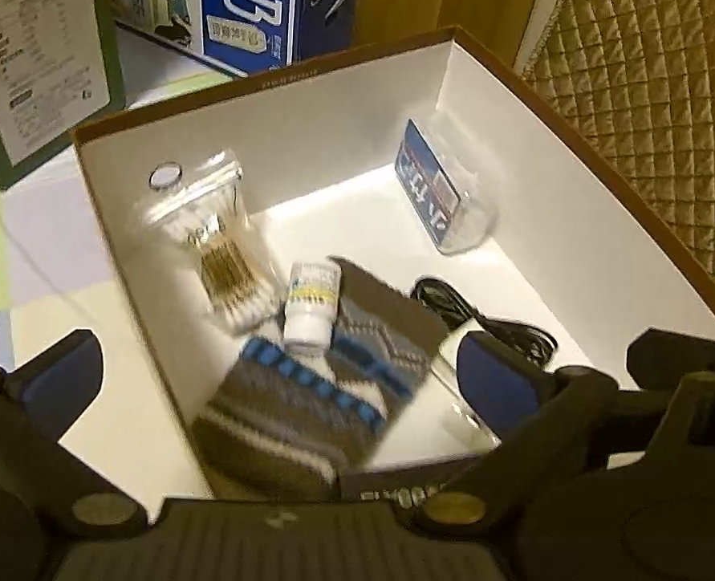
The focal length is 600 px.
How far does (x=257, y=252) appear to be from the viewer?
330 millimetres

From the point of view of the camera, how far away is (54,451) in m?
0.07

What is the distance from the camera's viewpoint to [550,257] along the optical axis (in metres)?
0.37

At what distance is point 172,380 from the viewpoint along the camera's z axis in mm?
322

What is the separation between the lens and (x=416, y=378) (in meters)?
0.33

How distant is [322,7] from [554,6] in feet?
1.46

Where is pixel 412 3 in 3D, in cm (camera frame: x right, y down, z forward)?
(7.4, -34.9, 68.1)

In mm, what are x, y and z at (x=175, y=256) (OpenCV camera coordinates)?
(-114, -20, 366)

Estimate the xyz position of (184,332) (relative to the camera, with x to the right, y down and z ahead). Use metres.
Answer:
(-0.100, 0.026, 0.340)

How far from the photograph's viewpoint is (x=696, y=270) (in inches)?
10.87

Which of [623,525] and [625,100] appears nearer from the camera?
[623,525]

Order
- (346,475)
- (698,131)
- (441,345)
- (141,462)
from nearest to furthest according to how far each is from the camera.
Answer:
(346,475), (141,462), (441,345), (698,131)

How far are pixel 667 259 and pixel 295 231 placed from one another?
231 mm

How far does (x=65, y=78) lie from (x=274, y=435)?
0.28 meters

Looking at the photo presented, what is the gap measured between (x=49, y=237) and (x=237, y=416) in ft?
0.61

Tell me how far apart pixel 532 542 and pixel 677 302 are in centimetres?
27.5

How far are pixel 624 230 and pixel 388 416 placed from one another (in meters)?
0.16

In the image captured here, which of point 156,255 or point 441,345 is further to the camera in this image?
point 156,255

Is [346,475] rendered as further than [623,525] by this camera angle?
Yes

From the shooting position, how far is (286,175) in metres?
0.38

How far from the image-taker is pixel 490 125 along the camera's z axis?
1.209ft

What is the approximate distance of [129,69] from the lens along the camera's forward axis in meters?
0.46

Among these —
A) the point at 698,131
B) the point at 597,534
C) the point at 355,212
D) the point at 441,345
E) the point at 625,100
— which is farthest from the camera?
the point at 625,100
